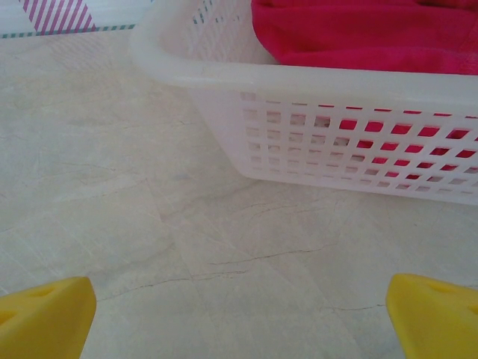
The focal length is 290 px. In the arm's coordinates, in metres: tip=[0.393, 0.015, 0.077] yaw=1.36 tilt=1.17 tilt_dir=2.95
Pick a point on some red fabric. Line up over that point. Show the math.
Red fabric: at (385, 35)
Going straight down, the gripper lands at: (247, 340)
Gap right in the image ~ 0.101 m
Gap up in the image ~ 0.168 m
Image right, in the arm's axes = (cos(yaw), sin(yaw)) = (cos(1.36), sin(1.36)) = (0.209, 0.978)
Image up, in the arm's axes = (-sin(yaw), cos(yaw)) = (-0.978, 0.209)
Move = gap right * image right + gap up * image up = 0.101 * (0.209, 0.978) + 0.168 * (-0.978, 0.209) = (-0.143, 0.134) m
Goal = tip + move = (0.393, 0.015) + (-0.143, 0.134) = (0.250, 0.149) m
Distance to move = sqrt((-0.143)**2 + 0.134**2) = 0.196 m
Lined up before moving (within 0.02 m)? 0.196 >= 0.02, so no
